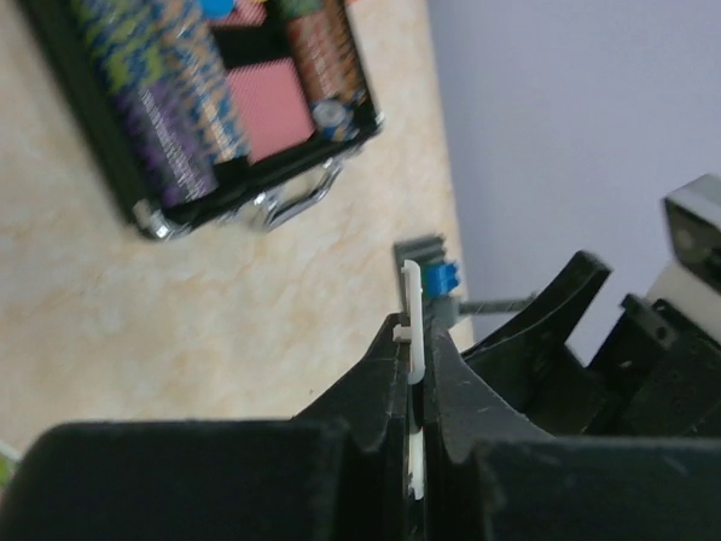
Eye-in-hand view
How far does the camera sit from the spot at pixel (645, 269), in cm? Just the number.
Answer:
71.2
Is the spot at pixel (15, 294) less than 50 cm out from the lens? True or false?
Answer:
True.
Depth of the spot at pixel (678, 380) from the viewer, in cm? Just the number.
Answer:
20.5
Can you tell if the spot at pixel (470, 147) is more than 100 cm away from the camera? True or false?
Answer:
False.
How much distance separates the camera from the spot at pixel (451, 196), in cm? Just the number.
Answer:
77.7
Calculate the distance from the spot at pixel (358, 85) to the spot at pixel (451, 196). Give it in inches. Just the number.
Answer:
12.4
